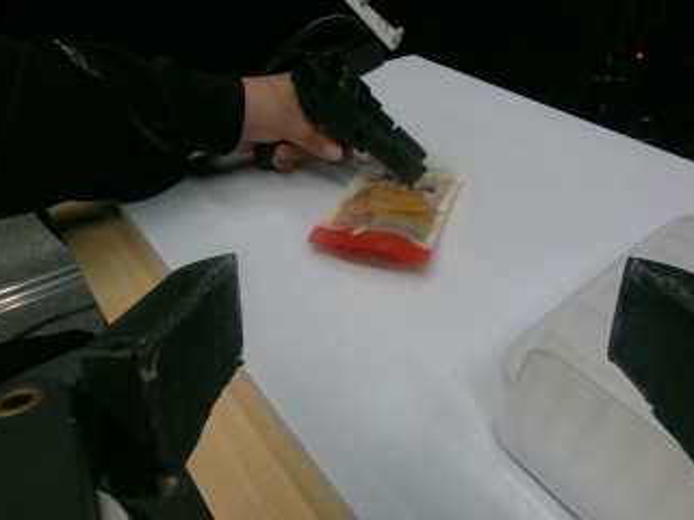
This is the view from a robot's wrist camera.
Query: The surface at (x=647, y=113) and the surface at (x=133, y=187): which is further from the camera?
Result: The surface at (x=647, y=113).
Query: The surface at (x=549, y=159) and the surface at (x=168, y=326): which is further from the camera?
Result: The surface at (x=549, y=159).
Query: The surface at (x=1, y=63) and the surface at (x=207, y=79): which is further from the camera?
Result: The surface at (x=207, y=79).
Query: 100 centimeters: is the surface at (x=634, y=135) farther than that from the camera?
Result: Yes.
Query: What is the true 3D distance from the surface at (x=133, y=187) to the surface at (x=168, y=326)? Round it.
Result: Approximately 36 centimeters.
